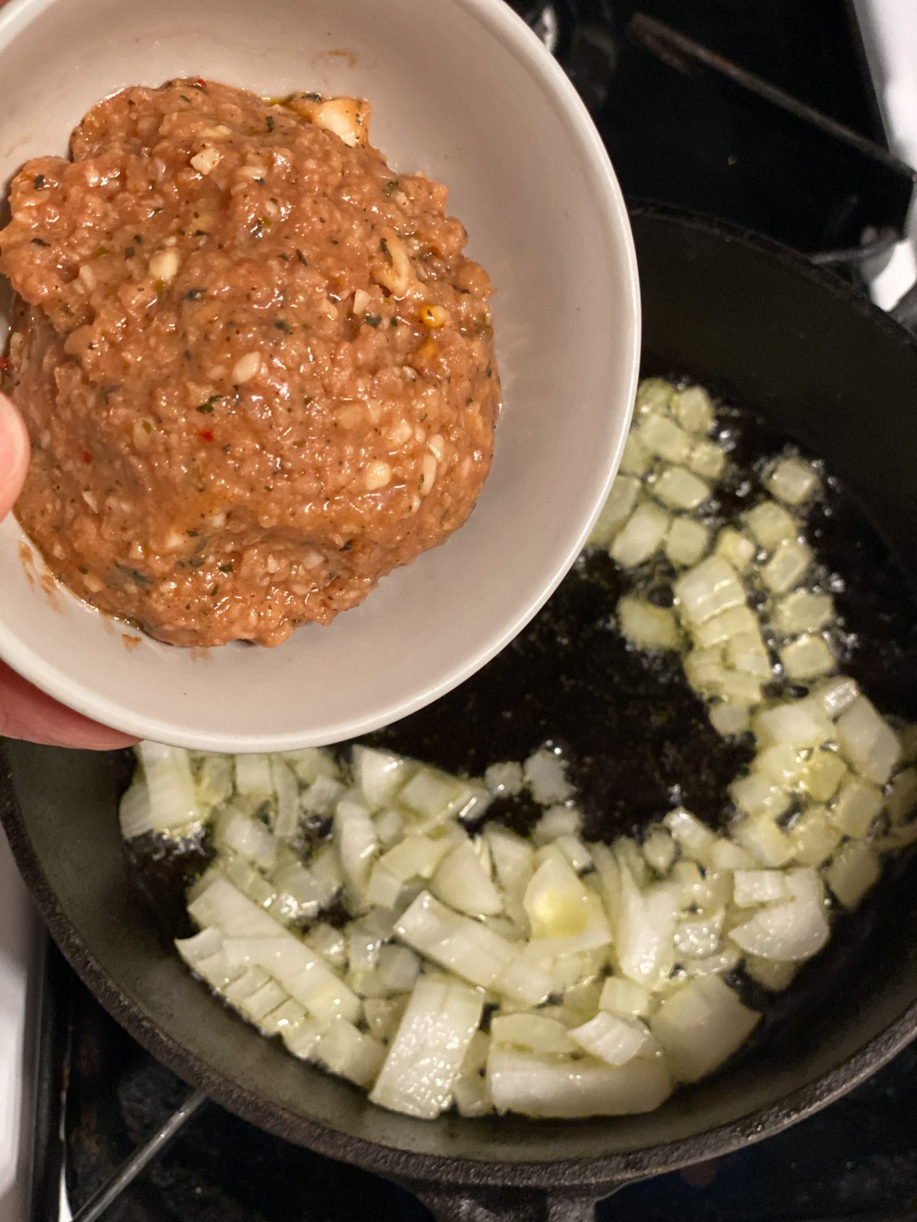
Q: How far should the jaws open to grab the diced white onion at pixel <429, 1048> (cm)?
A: roughly 1.8 cm
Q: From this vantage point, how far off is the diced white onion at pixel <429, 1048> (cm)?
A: roughly 39.7 cm
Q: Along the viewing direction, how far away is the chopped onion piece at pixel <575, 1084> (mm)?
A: roughly 395 mm
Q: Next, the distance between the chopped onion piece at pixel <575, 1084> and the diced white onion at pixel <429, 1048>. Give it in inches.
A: roughly 1.5 in
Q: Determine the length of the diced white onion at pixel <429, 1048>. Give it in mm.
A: roughly 36 mm
